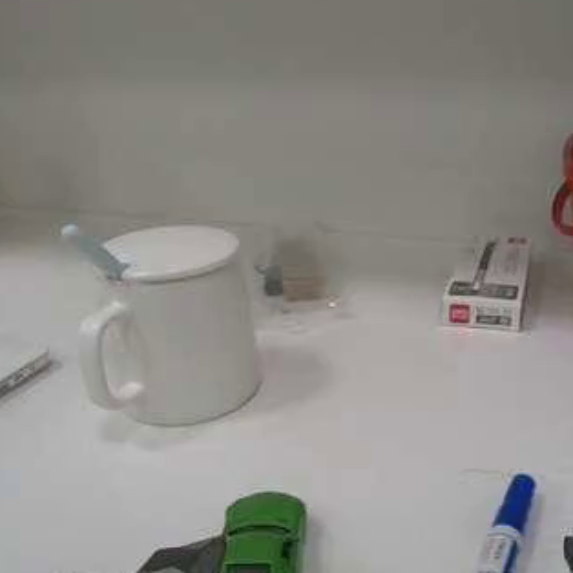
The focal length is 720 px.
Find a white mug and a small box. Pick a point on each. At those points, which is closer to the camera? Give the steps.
White mug: pixel (177, 307), depth ≈ 38.9 cm
Small box: pixel (486, 291), depth ≈ 52.3 cm
Compare the depths: 38.9 < 52.3
Closer: white mug
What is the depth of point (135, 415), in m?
0.426
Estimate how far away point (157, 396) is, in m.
0.411
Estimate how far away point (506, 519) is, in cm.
32.4
